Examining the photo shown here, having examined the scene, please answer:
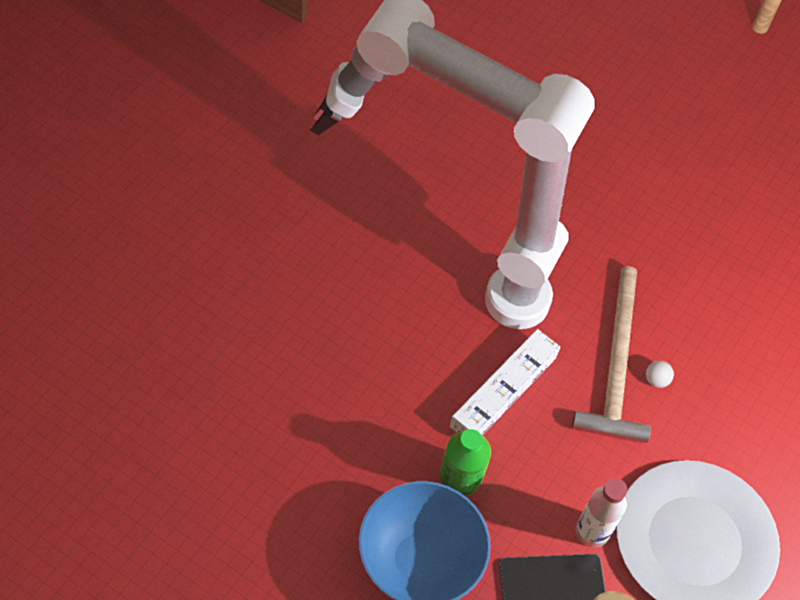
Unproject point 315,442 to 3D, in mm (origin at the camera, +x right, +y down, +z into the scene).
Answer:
(-120, 203, 1976)

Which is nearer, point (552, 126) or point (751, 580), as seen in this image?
point (552, 126)

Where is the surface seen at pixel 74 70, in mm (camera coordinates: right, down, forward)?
(-534, -376, 2279)

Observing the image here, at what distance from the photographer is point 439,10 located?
7.916ft

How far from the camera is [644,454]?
2010mm

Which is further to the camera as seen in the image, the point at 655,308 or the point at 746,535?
the point at 655,308

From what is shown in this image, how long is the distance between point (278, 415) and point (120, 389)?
0.230 m

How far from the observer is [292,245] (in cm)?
214.1

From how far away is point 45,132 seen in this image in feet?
7.253

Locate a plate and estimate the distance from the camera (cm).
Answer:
[698, 534], 194.9 cm

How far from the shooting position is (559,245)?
1982mm

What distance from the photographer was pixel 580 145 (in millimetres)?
2288

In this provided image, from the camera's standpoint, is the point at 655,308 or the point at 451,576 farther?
the point at 655,308

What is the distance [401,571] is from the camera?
74.21 inches

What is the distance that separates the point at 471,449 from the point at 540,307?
316 mm

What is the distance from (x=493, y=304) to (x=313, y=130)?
1.226 ft

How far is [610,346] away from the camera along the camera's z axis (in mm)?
2097

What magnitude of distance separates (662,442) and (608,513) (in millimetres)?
229
